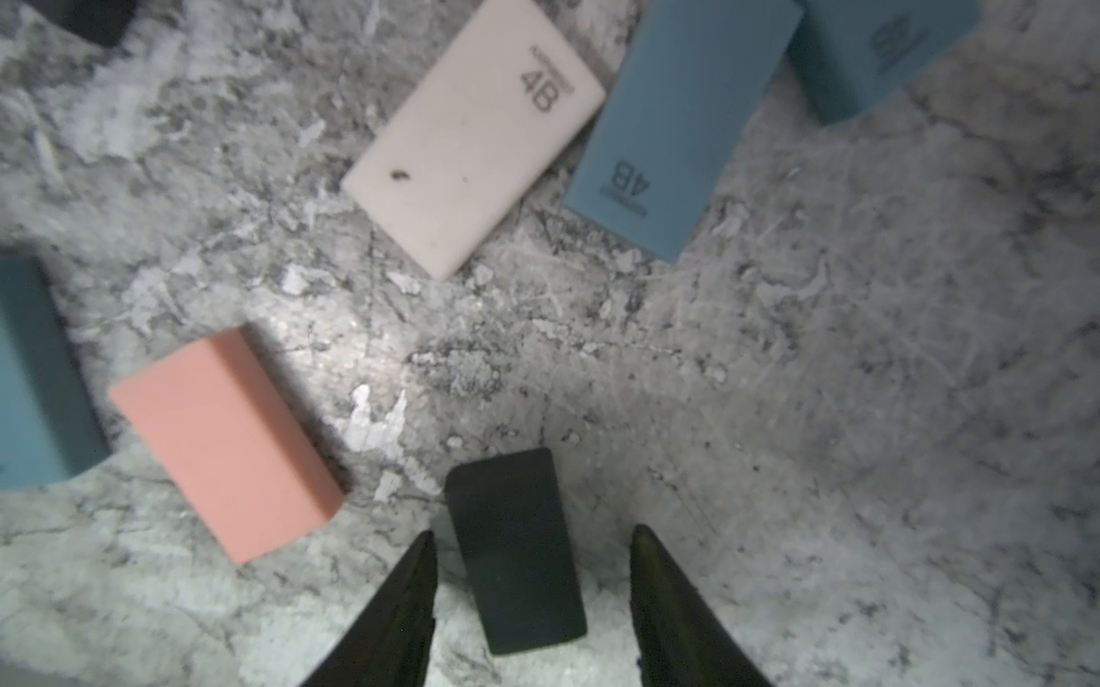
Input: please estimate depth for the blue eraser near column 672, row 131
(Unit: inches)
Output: ~2.8 inches.
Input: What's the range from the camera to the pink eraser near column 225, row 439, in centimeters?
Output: ~8.0 centimeters.
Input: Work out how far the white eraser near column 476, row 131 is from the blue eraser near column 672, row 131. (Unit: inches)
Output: ~1.4 inches.
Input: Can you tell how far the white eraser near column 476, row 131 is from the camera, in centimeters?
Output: ~6.9 centimeters.
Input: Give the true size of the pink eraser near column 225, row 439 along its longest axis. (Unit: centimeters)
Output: ~4.4 centimeters.
